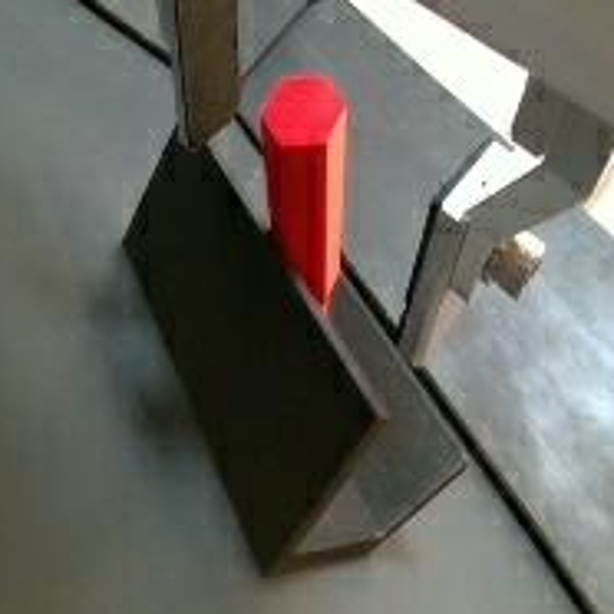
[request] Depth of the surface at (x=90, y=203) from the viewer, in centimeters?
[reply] 20.8
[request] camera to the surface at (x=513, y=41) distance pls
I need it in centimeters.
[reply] 7.0
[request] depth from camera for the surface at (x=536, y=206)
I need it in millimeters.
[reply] 97
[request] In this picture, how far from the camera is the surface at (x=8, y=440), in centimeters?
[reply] 11.2
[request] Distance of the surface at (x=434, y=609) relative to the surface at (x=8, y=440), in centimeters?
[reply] 15.2
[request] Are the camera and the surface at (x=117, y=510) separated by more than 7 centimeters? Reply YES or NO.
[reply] YES
